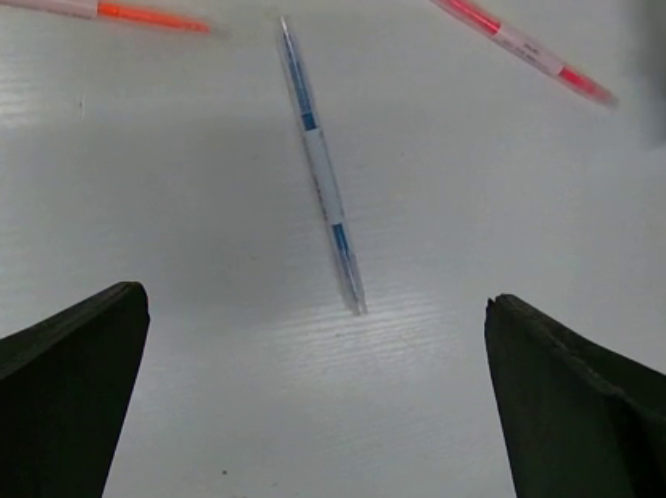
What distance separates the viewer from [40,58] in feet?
0.811

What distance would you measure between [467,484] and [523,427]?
0.302 metres

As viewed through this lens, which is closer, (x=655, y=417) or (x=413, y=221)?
(x=655, y=417)

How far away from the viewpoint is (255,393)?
321mm

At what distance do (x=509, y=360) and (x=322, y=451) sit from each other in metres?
0.237

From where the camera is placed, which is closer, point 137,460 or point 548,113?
point 137,460

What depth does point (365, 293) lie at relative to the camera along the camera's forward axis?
333mm

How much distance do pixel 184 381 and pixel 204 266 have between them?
58 millimetres

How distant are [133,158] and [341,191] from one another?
10.1 centimetres

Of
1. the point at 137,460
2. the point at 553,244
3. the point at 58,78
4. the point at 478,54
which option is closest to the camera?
the point at 58,78

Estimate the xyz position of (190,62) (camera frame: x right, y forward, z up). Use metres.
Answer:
(-0.062, 0.270, 0.081)

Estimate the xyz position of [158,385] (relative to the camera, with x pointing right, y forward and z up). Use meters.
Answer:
(-0.083, 0.299, -0.065)

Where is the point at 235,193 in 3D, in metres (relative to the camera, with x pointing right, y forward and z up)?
(-0.046, 0.292, 0.026)

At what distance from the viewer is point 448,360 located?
14.38 inches

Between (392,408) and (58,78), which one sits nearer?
(58,78)

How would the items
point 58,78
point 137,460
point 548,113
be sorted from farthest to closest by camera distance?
point 548,113, point 137,460, point 58,78

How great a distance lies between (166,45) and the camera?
0.265 m

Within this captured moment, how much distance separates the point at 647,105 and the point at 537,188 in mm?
95

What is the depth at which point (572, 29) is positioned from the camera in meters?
0.347

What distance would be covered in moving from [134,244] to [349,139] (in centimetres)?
11.3

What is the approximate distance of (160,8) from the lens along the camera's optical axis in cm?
26.0

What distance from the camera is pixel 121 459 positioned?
0.300m

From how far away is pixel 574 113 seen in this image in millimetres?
361
